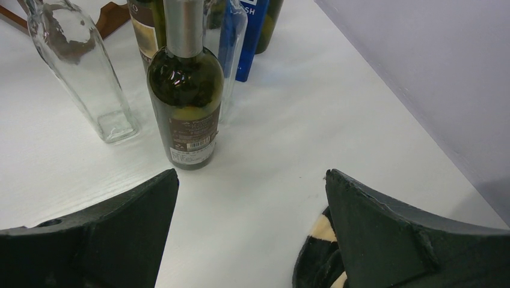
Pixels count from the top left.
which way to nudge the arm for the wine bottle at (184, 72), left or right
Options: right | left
left

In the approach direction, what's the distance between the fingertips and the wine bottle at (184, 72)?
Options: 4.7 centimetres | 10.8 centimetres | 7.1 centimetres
10.8 centimetres

